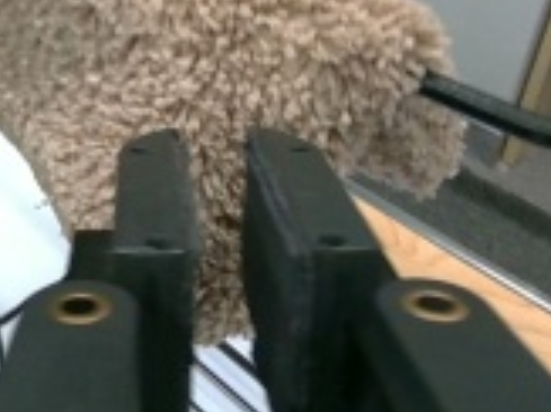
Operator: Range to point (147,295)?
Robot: 8 cm.
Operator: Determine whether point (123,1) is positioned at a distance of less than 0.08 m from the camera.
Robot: No.
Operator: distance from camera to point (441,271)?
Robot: 49 cm.
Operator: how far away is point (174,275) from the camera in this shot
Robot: 8 cm.
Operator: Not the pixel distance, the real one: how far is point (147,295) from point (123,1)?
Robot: 9 cm.
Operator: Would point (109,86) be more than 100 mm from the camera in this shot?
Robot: Yes.
